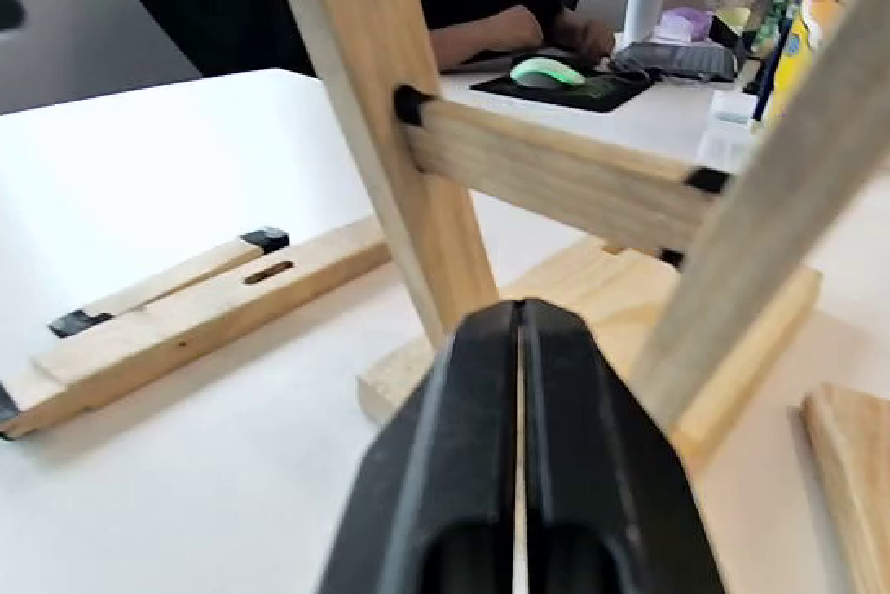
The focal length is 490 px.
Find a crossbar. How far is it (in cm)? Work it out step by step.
Position in the image: (564, 177)
Opposite edges: (541, 214), (564, 132)
Size in the image = sqrt((564 - 541)**2 + (214 - 132)**2) = 85 px
Actual size ~ 2.1 cm
Distance from the camera = focal length * actual size / size in the image = 490 * 2.1 / 85 = 12.1 cm
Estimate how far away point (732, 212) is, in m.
0.093
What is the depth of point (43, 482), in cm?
19.5
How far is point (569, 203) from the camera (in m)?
0.119
